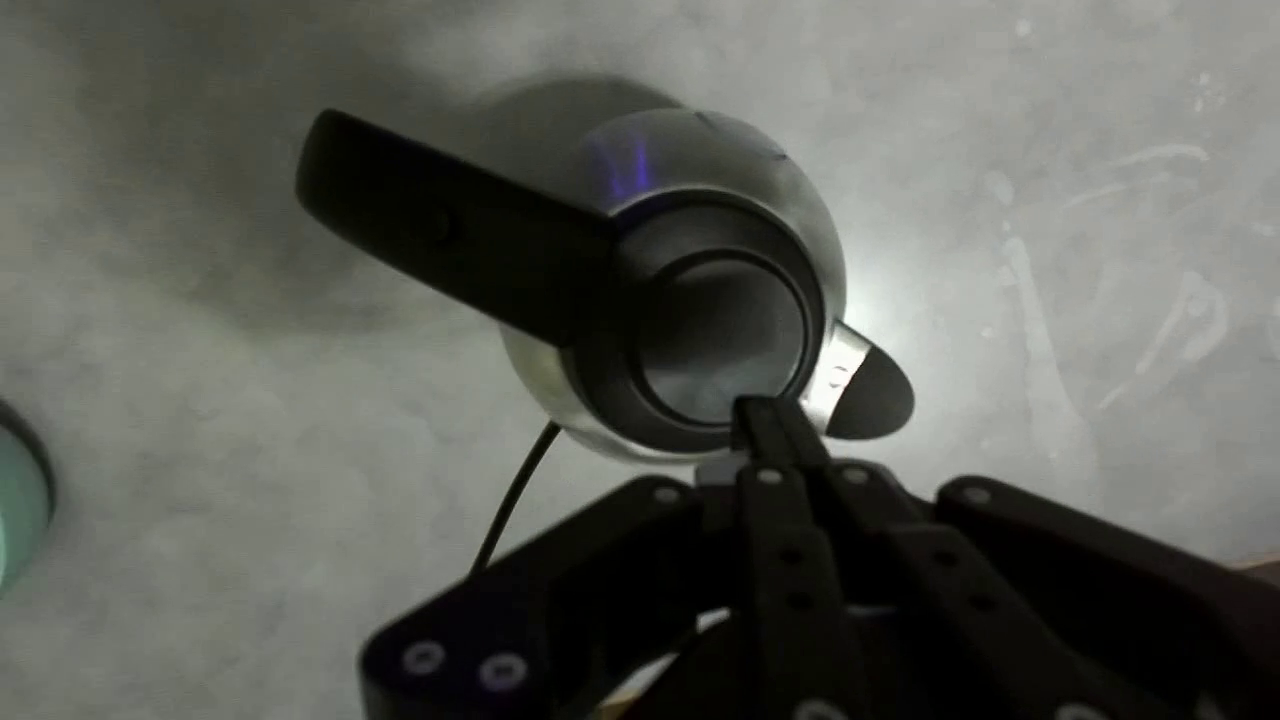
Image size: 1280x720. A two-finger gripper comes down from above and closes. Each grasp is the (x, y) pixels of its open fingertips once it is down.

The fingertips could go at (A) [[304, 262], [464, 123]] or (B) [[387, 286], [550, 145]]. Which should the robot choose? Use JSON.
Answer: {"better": "B", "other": "off_balance"}

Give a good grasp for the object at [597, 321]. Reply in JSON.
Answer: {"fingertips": [[443, 349], [573, 118]]}

